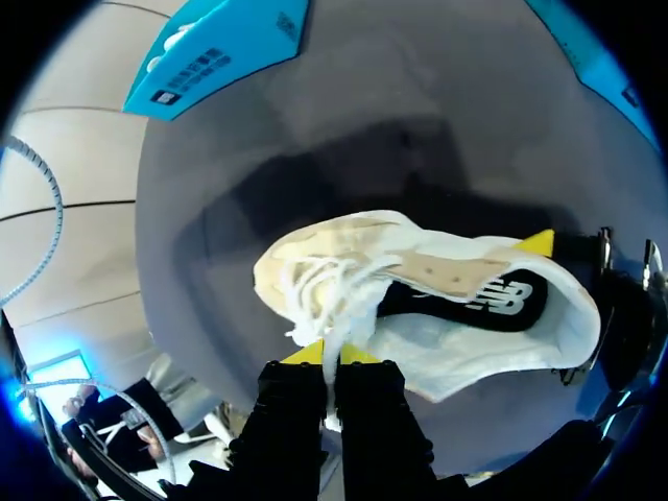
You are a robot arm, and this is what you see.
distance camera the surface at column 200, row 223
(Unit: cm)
31.3 cm
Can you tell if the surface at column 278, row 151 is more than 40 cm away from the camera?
No
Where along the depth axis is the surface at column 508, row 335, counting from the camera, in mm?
125 mm
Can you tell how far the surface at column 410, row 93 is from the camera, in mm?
171 mm
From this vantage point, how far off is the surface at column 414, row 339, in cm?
14.9 cm
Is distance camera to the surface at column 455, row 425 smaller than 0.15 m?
No
